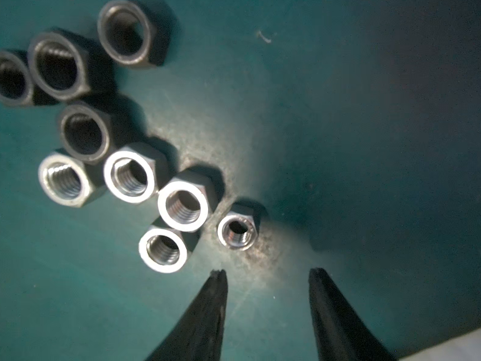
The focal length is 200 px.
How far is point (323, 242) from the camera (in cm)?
10.5
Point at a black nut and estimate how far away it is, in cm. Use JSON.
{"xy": [70, 66], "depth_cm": 8.6}
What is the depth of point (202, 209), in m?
0.092
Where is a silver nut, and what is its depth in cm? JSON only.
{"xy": [134, 177], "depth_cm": 10.0}
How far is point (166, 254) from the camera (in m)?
0.107
